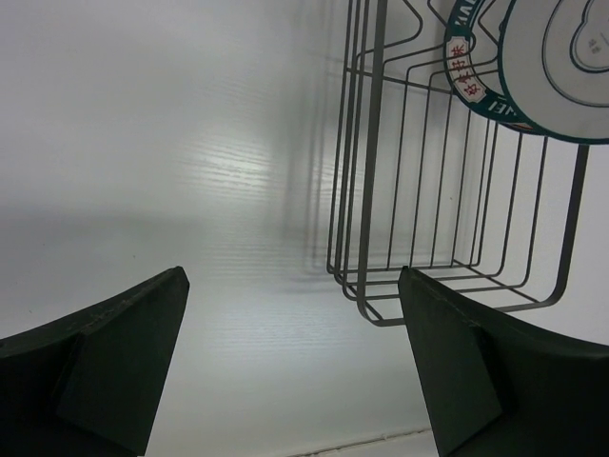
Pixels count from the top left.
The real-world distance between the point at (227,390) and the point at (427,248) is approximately 0.269 m.
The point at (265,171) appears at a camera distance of 0.347 m.
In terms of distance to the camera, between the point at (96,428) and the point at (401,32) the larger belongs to the point at (401,32).
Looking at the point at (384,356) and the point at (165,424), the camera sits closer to the point at (165,424).
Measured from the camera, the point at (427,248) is 0.439 m away.
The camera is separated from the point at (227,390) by 0.365 m.
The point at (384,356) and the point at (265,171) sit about 0.258 m from each other.
